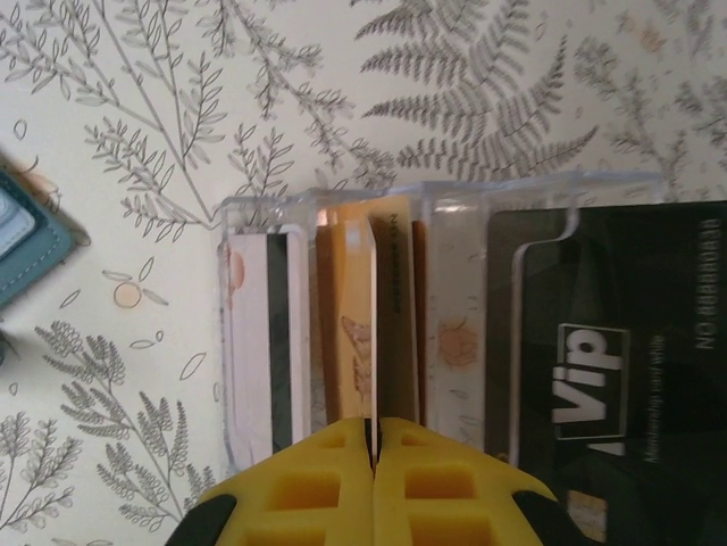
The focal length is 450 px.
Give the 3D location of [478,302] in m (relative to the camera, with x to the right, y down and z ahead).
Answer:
(0.030, 0.008, 0.119)

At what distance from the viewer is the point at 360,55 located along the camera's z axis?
17.6 cm

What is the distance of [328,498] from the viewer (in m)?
0.068

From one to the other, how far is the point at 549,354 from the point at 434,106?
0.118 metres

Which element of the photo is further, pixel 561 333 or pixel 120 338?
pixel 120 338

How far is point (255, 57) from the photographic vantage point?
0.543 ft

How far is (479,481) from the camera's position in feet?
0.223

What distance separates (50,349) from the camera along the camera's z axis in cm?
15.5

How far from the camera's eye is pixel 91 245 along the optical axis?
6.14 inches

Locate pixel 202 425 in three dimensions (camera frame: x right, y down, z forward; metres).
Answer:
(-0.063, 0.059, 0.170)

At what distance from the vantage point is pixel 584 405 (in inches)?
4.18

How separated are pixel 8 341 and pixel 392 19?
7.31 inches

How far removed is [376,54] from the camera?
0.582 feet

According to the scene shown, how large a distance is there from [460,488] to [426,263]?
0.053 meters

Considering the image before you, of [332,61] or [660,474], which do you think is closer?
[660,474]

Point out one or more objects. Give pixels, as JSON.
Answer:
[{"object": "clear tray", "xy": [454, 191]}]

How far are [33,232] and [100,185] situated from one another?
0.026 m

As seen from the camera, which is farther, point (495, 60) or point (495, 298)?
point (495, 60)
